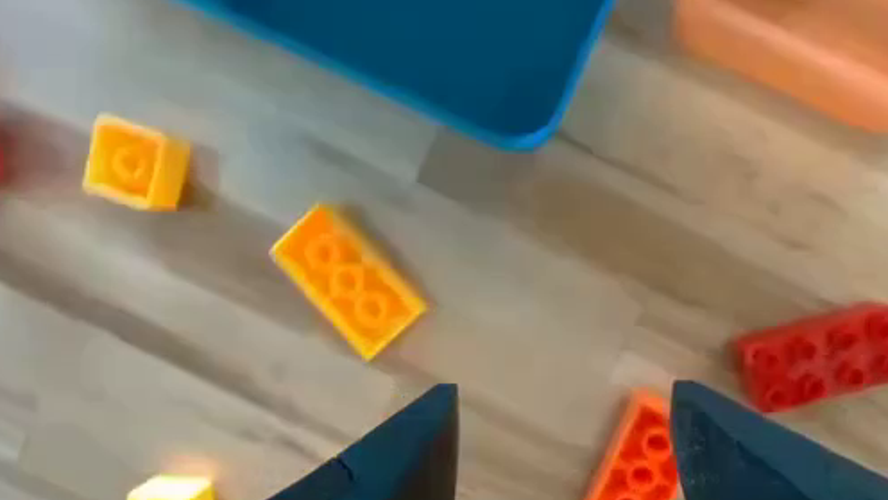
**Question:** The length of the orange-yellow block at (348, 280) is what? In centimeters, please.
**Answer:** About 6.6 cm, I think.

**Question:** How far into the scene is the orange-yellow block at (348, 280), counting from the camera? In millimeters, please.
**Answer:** I'd say 254 mm.

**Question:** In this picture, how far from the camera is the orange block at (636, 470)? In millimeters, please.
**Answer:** Close to 255 mm.

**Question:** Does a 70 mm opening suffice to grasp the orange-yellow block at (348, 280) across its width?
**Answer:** Yes

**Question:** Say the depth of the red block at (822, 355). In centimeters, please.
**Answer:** 24.4 cm, roughly.

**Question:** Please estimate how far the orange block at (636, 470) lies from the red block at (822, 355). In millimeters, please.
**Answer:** 93 mm or so.

